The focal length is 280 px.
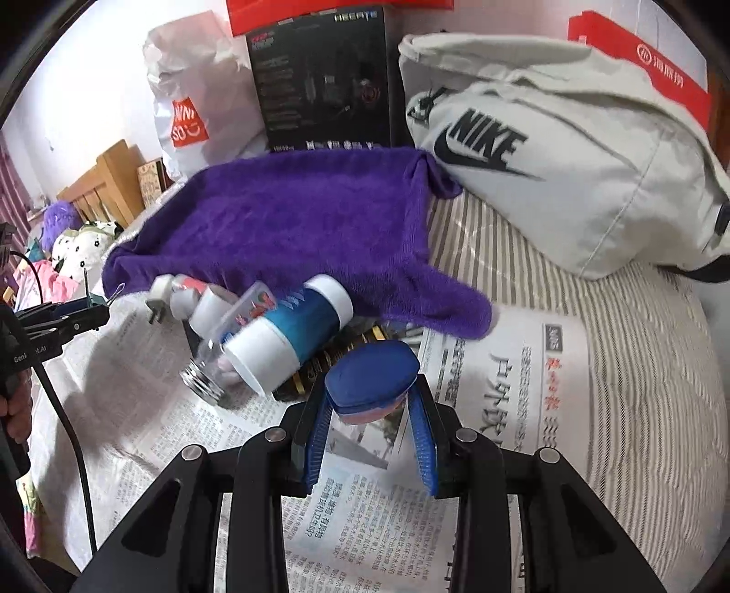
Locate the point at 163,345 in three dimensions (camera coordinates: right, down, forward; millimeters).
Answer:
(-175, 29, 187)

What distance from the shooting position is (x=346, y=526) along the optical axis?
4.27 inches

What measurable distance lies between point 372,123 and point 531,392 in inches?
14.32

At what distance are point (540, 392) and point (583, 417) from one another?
0.03 m

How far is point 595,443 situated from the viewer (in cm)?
11.7

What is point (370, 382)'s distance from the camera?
3.80 inches

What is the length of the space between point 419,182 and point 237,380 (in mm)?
220

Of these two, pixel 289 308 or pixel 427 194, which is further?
pixel 427 194

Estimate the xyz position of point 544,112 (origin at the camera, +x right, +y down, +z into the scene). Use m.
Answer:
(0.141, -0.161, 0.153)

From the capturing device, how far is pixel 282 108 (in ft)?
1.07

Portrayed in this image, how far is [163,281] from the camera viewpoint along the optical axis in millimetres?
199

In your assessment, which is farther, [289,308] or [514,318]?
[514,318]

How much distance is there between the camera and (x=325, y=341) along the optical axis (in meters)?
0.16

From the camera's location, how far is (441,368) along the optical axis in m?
0.16

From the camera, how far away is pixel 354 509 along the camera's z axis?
0.376 ft

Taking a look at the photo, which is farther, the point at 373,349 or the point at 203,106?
the point at 203,106

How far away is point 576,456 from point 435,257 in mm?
180

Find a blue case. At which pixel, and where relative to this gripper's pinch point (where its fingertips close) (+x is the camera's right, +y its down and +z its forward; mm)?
(372, 377), offset (-1, -13, -32)
